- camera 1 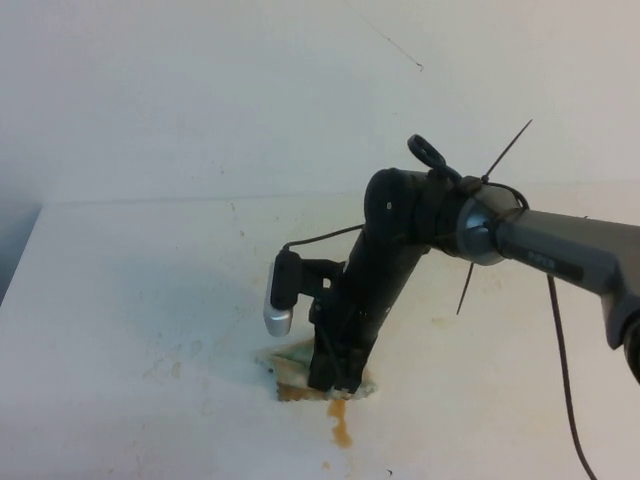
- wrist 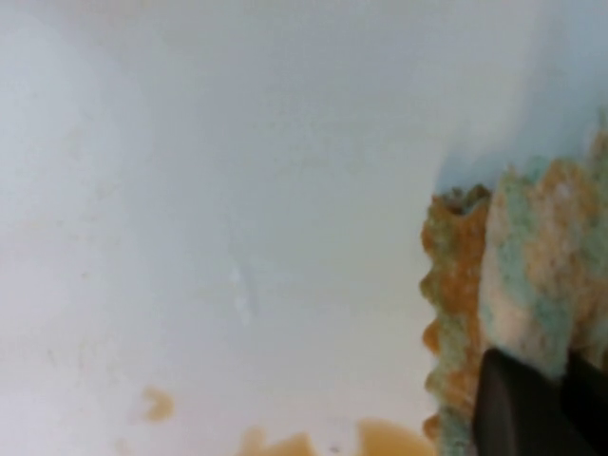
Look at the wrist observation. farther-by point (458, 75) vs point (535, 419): 4.2 cm
